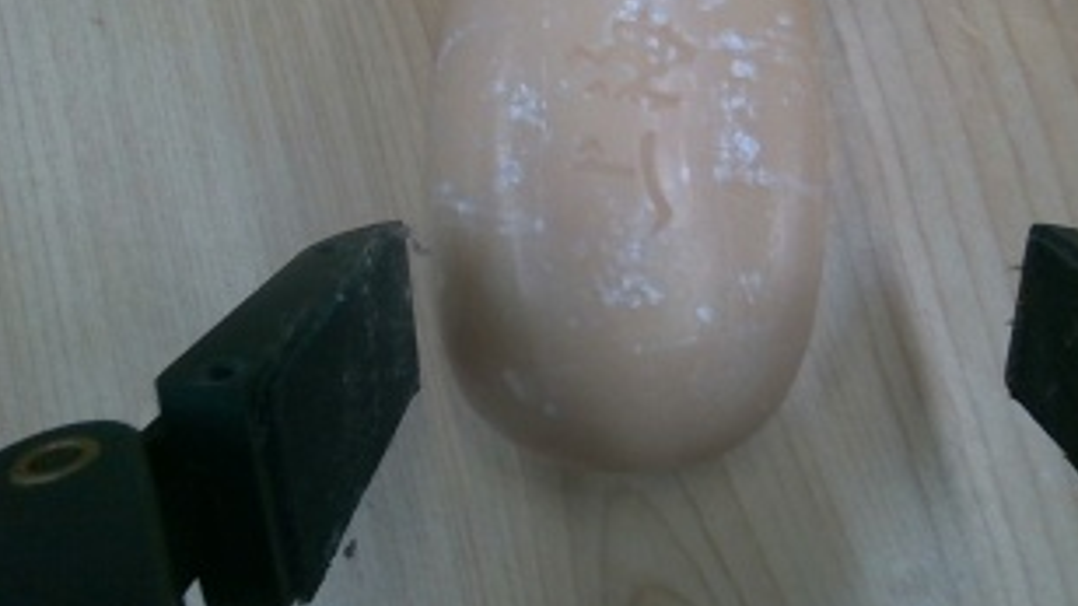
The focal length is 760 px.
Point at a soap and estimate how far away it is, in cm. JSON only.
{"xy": [628, 155], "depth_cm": 10.0}
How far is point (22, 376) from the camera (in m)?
0.12
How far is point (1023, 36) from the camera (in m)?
0.13
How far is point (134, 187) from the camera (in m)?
0.12
